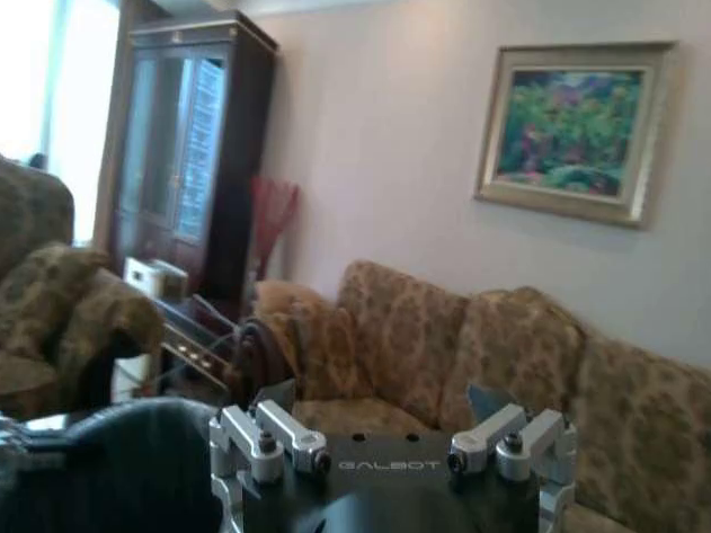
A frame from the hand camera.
How far off is pixel x=2, y=312 from whoever took this picture (meters)? Just the number. 1.41
If you measured from the camera, would pixel x=509, y=109 or pixel x=0, y=251 be closer? pixel x=0, y=251
Answer this for the image: pixel x=562, y=20 closer to the camera than pixel x=144, y=194? True or false? True.
Guess how far pixel x=480, y=213 is from the lens. [meters] Just the number. 2.12
Determine the distance from pixel x=0, y=251 to pixel x=480, y=213. [meters] Just the number. 2.34
